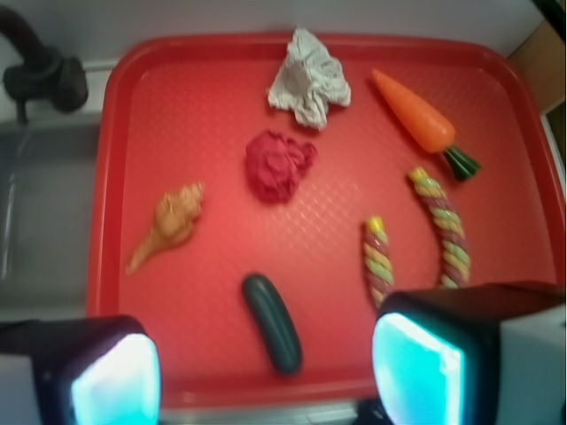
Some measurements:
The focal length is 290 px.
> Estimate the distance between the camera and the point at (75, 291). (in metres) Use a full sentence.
The camera is separated from the point at (75, 291) by 0.226 m.
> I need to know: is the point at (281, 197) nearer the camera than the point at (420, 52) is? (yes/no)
yes
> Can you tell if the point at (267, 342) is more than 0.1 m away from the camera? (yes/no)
yes
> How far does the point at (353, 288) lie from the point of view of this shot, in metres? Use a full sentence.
The distance between the lens and the point at (353, 288) is 0.237 m.
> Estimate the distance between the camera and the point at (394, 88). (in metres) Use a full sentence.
Relative to the camera, the point at (394, 88) sits at a depth of 0.261 m.
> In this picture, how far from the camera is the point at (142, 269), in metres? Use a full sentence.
The point at (142, 269) sits 0.229 m from the camera.
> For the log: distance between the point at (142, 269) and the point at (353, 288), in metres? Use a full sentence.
The point at (142, 269) and the point at (353, 288) sit about 0.171 m from each other.
